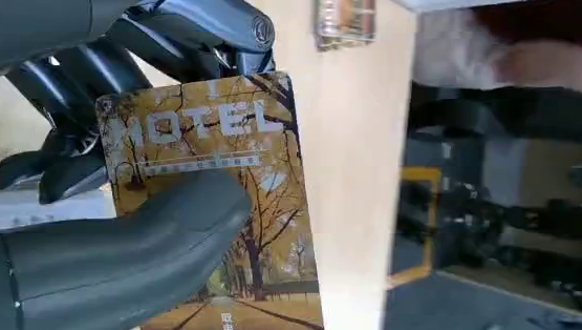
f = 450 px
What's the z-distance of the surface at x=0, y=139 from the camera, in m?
approx. 0.199 m
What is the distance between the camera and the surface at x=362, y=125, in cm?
approx. 47.2 cm
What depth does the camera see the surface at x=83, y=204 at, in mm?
approx. 230 mm
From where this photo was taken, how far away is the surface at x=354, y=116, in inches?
approx. 18.0 in
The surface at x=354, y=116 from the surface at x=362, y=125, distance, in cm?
approx. 1.9 cm
